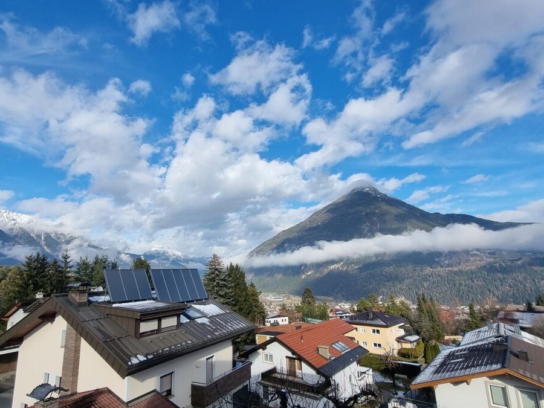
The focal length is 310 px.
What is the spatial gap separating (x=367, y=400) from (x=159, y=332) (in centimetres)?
833

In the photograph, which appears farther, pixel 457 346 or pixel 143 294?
pixel 457 346

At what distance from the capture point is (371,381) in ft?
104

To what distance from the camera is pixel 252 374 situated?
2684 cm

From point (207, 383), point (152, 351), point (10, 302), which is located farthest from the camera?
point (10, 302)

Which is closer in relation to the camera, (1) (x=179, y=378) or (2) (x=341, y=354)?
(1) (x=179, y=378)

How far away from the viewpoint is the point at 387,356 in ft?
136

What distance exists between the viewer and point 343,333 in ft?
106

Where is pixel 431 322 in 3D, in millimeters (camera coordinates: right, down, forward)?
(30424, 23070, 62525)

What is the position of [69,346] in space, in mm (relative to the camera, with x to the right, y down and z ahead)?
(-7999, 5643, 11337)

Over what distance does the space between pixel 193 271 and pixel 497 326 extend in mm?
31556

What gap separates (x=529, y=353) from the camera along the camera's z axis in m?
19.9

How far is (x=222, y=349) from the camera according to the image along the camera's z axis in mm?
16244

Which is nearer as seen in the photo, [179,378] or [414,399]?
[179,378]

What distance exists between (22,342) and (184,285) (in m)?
8.45

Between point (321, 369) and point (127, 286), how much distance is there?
16.5m

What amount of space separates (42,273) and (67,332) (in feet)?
142

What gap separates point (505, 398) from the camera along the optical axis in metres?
17.3

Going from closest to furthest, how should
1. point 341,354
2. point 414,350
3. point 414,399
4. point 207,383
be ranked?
1. point 207,383
2. point 414,399
3. point 341,354
4. point 414,350

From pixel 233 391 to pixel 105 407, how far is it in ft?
25.8

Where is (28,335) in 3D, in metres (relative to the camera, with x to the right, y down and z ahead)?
(-11.52, 6.25, 13.40)

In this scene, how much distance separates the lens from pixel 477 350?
22.2 meters

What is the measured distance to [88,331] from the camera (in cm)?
1073
